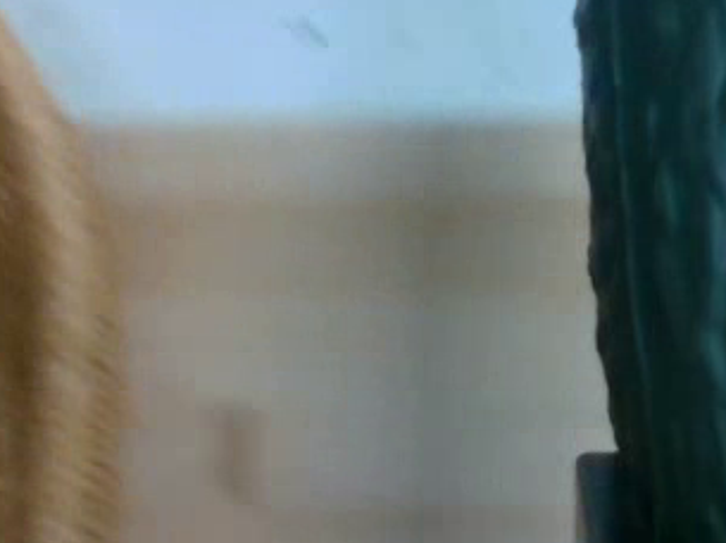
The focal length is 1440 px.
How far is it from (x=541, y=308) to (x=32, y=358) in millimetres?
110

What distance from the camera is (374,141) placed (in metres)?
0.334

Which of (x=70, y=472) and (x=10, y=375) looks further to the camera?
(x=10, y=375)

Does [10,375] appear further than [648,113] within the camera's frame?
Yes

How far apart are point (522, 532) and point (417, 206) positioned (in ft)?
0.255

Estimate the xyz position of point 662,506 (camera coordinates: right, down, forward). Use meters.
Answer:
(0.031, 0.024, 0.145)

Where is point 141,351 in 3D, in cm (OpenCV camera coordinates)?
(-4.9, 1.8, 32.7)

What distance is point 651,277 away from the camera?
14.6 centimetres

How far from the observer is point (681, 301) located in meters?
0.144

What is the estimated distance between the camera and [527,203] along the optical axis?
12.63 inches

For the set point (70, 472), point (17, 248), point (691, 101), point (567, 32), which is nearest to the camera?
point (691, 101)

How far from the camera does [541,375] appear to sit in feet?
1.009

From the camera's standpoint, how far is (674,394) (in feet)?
0.473

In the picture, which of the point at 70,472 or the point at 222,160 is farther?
the point at 222,160

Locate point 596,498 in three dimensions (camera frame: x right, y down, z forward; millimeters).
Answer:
(25, 24, 153)

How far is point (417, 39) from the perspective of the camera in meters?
0.355

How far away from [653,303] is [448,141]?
18.8cm

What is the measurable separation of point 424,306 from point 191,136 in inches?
2.81

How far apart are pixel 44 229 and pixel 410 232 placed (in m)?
0.083

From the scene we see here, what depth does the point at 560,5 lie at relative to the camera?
351mm

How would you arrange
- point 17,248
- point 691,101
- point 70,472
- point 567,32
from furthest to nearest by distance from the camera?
point 567,32 > point 17,248 > point 70,472 > point 691,101

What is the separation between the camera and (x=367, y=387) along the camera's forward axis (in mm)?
314

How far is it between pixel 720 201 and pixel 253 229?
19.8 cm
